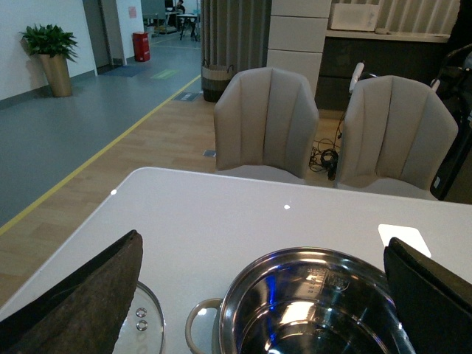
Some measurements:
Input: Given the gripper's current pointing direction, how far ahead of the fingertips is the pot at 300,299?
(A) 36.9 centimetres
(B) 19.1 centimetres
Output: B
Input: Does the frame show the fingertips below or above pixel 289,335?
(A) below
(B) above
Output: B
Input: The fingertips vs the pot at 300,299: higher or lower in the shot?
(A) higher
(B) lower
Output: A
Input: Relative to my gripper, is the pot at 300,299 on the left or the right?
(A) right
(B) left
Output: A
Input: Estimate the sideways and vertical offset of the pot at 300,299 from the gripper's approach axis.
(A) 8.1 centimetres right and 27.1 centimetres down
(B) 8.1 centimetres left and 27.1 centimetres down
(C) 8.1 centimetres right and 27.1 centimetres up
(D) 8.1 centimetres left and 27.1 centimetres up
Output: A
